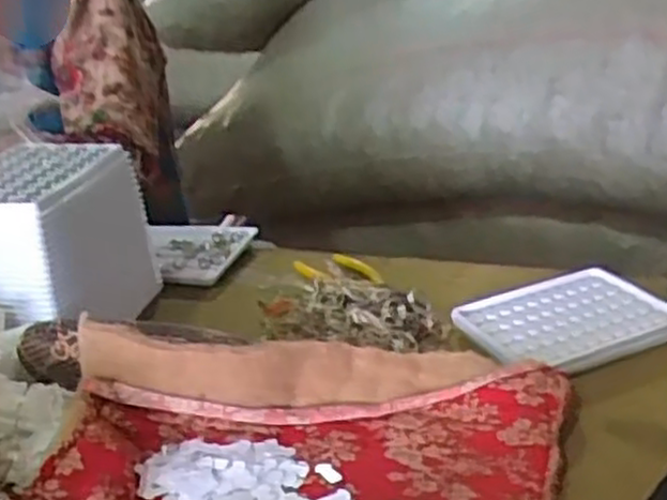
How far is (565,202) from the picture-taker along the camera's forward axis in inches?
52.79

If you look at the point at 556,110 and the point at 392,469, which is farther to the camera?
the point at 556,110

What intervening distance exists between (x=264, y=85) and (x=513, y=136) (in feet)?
1.34

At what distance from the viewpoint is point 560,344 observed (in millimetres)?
529

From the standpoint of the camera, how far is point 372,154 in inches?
50.43

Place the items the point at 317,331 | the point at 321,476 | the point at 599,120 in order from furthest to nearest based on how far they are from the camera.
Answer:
the point at 599,120 → the point at 317,331 → the point at 321,476

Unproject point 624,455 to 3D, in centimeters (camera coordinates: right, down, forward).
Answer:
(16.3, 11.5, 45.0)

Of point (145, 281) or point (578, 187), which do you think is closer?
point (145, 281)

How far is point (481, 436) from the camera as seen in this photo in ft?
1.48

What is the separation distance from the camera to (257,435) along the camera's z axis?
0.46 metres

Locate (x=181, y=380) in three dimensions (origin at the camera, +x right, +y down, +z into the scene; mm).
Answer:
(-84, 72, 453)

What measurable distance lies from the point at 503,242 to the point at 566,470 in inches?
42.10

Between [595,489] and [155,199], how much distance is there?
2.143 ft

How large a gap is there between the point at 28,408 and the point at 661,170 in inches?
40.22

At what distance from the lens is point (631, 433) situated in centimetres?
47.0

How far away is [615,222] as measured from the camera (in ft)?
4.43

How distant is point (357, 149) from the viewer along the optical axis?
1266 mm

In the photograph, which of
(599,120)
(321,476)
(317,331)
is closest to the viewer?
(321,476)

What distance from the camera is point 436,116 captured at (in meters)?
1.29

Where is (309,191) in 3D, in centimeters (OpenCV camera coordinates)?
(-4.0, -10.0, 138.7)

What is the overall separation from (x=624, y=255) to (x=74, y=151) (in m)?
1.09

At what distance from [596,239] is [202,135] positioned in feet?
2.27

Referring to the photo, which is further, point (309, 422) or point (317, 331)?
point (317, 331)
